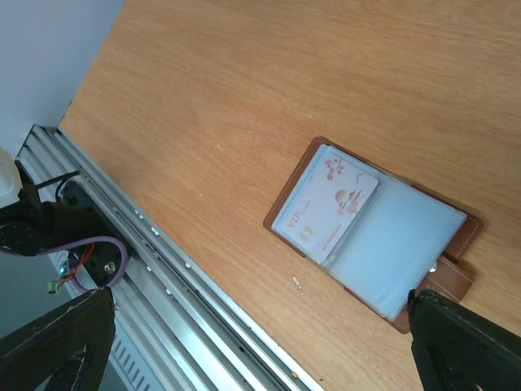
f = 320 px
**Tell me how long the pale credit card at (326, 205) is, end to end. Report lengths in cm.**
8.5 cm

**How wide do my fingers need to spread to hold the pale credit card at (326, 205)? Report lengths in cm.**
5.5 cm

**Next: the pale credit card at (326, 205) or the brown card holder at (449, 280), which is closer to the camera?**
the brown card holder

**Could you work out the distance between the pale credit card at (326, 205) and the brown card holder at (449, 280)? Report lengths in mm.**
109 mm

